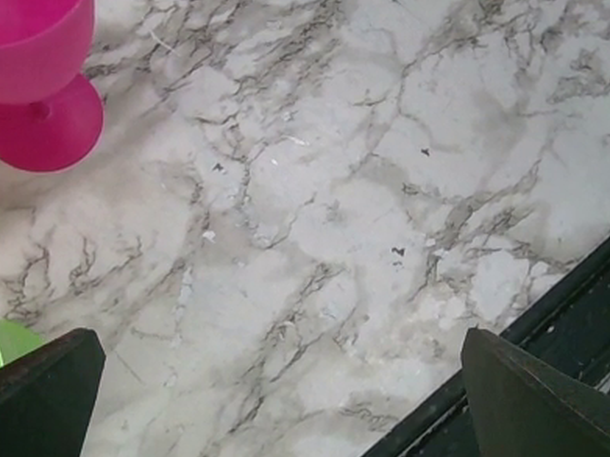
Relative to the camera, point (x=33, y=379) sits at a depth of 4.4 inches.
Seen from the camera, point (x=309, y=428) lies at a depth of 15.4 inches.
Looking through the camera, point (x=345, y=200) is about 17.0 inches away.
